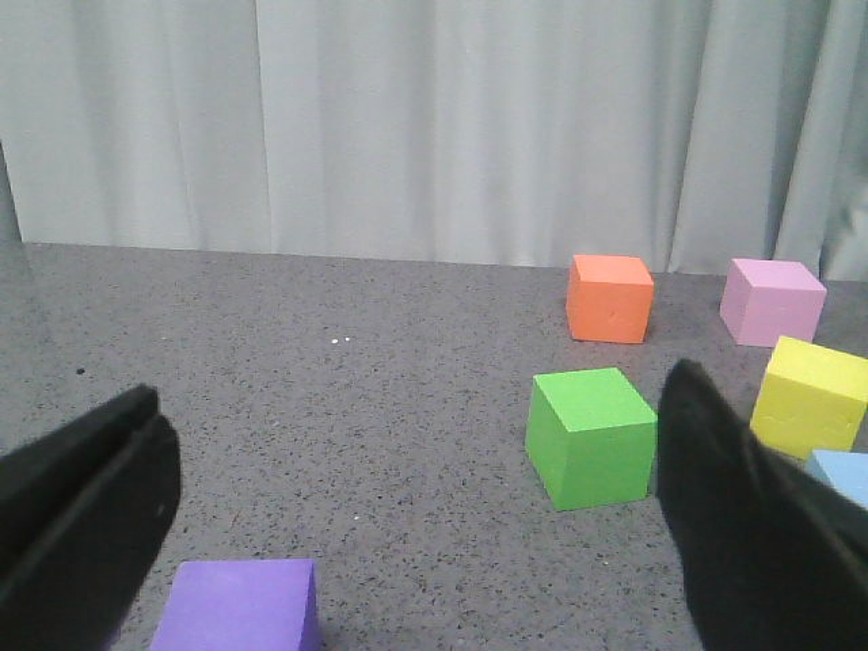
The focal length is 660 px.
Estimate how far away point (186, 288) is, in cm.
67.5
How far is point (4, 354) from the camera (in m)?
0.558
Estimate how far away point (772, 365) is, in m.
0.462
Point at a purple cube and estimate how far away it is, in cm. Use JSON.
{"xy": [240, 605], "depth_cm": 28.3}
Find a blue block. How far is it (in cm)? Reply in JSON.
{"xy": [844, 475], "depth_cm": 36.4}
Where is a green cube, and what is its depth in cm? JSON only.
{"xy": [592, 437], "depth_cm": 39.3}
